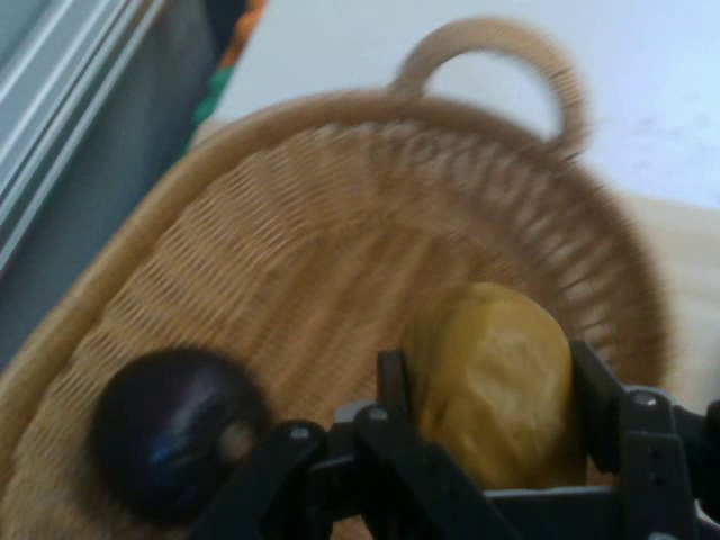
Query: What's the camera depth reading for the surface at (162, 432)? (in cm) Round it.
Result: 27 cm
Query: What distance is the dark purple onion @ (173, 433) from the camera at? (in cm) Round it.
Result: 27 cm
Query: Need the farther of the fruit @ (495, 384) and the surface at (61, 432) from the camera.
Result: The surface at (61, 432)
